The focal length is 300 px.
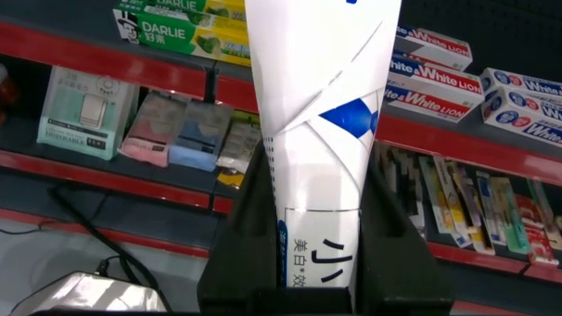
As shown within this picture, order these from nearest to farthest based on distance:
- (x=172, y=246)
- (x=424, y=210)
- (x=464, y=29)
(x=464, y=29), (x=424, y=210), (x=172, y=246)

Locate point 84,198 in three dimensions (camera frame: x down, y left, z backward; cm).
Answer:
(14.4, 68.9, -105.0)

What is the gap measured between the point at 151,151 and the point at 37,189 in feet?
1.984

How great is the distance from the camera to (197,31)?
37.2 centimetres

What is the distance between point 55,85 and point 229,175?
45.3cm

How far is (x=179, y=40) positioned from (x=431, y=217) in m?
0.748

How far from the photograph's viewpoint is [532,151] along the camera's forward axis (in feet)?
1.432

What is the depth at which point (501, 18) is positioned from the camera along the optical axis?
57.7 cm

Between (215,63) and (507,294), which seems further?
(507,294)

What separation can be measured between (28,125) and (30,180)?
41.6cm

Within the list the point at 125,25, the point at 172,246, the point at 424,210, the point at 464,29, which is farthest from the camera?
the point at 172,246

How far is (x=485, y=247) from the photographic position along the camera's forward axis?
808 millimetres

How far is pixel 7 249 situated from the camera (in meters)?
1.008

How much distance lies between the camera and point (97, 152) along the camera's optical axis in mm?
723

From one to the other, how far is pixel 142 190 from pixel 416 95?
0.650 metres

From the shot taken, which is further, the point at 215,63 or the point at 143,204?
the point at 143,204

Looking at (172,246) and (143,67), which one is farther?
(172,246)

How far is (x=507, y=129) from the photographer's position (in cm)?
44.4

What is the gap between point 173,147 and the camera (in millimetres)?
747

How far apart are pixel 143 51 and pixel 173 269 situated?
89.4 cm

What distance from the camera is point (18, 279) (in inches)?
38.50

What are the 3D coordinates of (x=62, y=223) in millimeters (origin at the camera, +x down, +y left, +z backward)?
(222, 739, -1012)

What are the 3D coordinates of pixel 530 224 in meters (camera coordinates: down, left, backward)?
(0.191, -0.714, -0.866)
